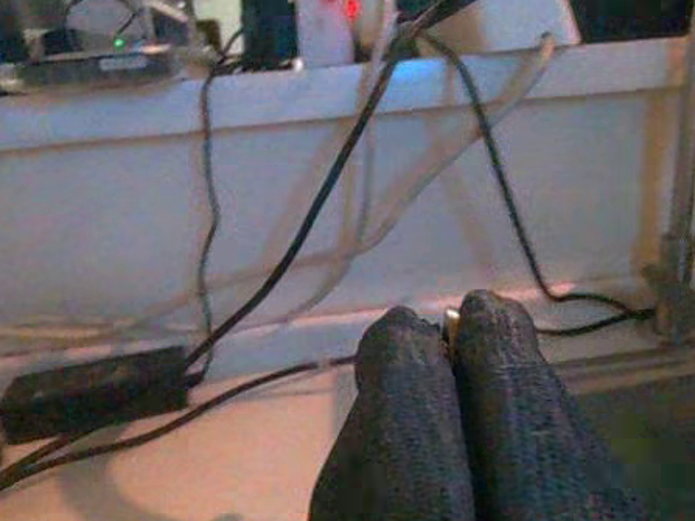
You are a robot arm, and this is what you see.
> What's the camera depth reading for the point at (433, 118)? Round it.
The camera depth at the point at (433, 118) is 46 centimetres.
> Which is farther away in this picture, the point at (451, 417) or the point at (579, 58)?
From the camera's viewpoint, the farther of the point at (451, 417) and the point at (579, 58) is the point at (579, 58).
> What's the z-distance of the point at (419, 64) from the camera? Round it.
The camera sees the point at (419, 64) at a depth of 45 centimetres.
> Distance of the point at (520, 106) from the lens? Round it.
The point at (520, 106) sits 47 centimetres from the camera.
